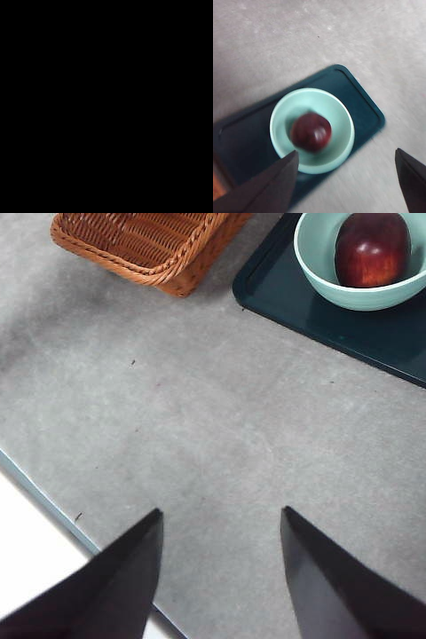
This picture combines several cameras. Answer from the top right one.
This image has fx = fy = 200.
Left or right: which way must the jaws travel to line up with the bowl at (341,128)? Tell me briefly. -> Easy: left.
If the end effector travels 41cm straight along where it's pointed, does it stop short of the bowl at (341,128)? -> No
